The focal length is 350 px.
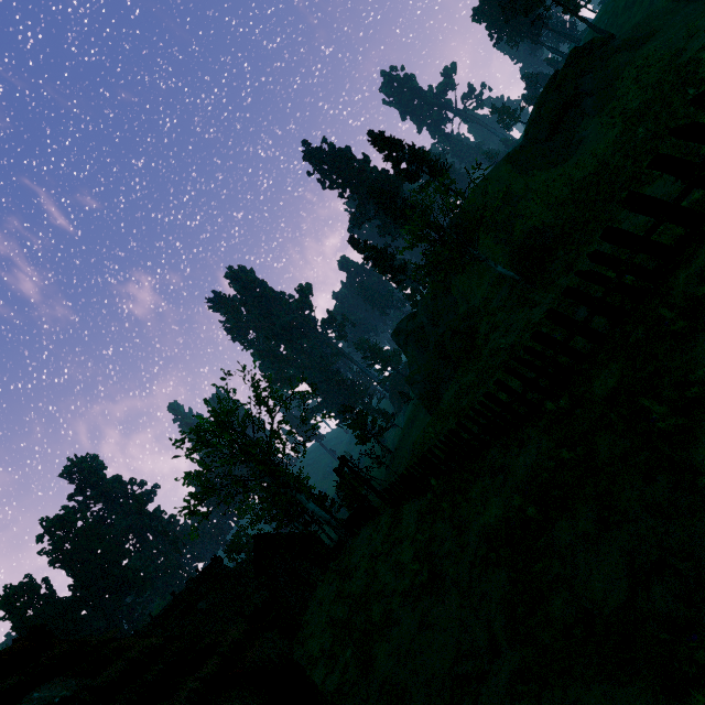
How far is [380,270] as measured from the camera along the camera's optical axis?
196 feet

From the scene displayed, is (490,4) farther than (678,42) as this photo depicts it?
Yes

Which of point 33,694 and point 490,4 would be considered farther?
point 490,4

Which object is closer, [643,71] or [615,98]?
[643,71]

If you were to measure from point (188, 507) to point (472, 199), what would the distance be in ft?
99.5

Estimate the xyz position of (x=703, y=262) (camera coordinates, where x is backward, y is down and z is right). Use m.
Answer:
(-5.12, -1.31, 5.10)

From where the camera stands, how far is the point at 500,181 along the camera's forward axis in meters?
37.3

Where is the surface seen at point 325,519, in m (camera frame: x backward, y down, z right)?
(-26.52, 12.55, -2.03)

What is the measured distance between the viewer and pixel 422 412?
53.2 metres

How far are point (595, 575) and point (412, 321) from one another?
50.3 meters

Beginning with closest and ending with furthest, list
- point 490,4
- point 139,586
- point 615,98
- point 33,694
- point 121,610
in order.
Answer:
point 33,694, point 615,98, point 139,586, point 121,610, point 490,4

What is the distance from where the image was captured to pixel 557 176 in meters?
31.4

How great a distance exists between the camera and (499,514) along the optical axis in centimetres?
865

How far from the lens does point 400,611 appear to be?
11.3m

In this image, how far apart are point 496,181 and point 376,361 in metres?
46.0

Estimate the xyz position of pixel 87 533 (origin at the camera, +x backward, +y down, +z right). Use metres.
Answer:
(-68.38, 35.15, -51.39)

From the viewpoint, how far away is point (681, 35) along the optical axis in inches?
957

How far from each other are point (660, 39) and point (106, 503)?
110 metres

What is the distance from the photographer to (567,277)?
18453 mm

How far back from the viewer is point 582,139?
2938cm

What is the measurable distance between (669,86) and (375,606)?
107 ft

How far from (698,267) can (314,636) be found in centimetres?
2181

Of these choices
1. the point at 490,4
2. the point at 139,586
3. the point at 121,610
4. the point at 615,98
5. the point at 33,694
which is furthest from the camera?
the point at 490,4
